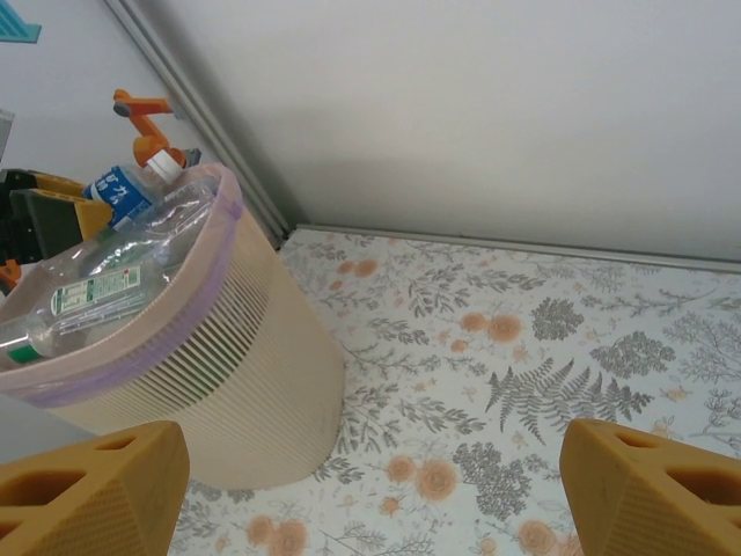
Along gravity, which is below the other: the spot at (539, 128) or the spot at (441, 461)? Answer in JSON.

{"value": "spot at (441, 461)"}

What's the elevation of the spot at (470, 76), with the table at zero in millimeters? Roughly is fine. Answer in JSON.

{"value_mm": 227}

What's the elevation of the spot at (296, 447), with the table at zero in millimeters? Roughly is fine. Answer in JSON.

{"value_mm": 53}

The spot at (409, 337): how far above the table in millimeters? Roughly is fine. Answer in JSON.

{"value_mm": 0}

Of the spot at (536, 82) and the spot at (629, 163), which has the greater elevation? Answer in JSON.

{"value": "spot at (536, 82)"}

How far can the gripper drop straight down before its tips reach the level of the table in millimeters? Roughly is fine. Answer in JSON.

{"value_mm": 373}

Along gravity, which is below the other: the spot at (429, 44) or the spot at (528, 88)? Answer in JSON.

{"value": "spot at (528, 88)"}

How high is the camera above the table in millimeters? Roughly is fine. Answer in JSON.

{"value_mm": 455}

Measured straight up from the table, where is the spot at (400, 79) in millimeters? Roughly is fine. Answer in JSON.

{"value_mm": 237}

